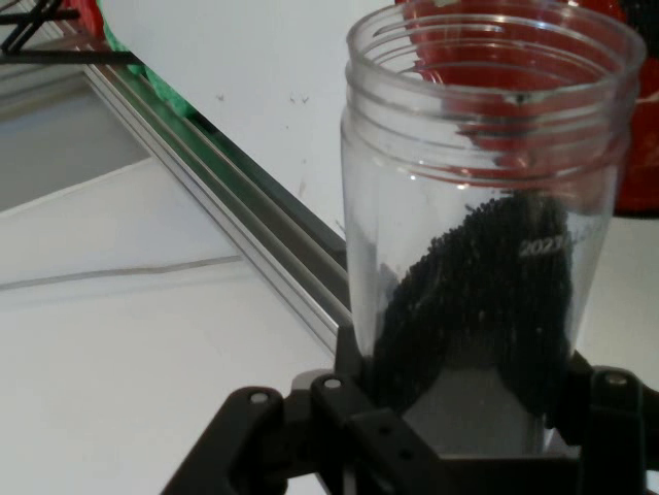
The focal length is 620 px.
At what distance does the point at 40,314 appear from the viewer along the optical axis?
69.7cm

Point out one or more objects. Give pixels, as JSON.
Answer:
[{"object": "clear jar", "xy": [484, 206]}]

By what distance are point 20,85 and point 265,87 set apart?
734 millimetres

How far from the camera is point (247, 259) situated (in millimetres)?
713

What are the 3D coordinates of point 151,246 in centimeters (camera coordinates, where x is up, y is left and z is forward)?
(0.0, 22.0, 77.2)

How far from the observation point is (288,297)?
648mm

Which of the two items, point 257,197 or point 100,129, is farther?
point 100,129

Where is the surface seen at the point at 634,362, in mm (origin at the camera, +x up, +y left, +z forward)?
(-52, -136, 281)

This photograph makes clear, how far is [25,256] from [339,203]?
1.613ft

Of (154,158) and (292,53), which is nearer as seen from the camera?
(292,53)

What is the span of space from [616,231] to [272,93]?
286mm

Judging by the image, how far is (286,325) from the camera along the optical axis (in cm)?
67.0

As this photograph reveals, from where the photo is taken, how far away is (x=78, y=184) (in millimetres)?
869

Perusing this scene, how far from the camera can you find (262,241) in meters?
0.661

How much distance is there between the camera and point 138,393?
61.8cm

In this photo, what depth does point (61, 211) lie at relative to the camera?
0.827 meters

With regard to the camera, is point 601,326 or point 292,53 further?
point 292,53

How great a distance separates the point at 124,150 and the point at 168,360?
1.350ft
